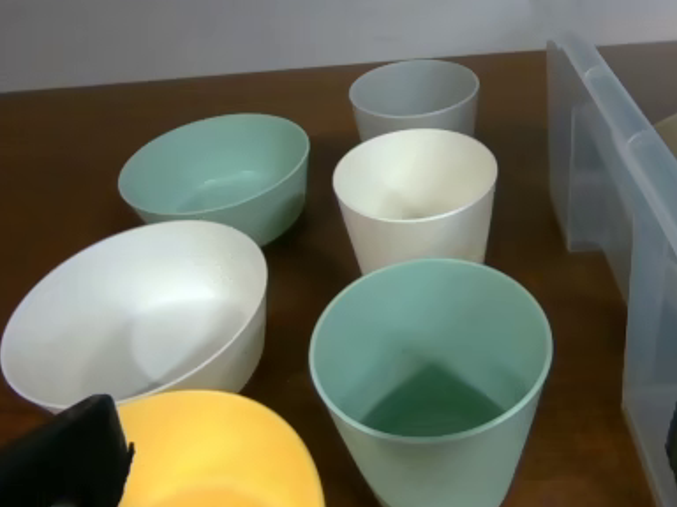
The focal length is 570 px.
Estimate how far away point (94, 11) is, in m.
0.570
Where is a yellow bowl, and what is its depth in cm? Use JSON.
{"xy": [223, 481], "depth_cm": 23.3}
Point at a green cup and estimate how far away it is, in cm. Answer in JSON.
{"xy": [431, 337], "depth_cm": 23.2}
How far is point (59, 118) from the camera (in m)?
0.555
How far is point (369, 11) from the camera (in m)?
0.564
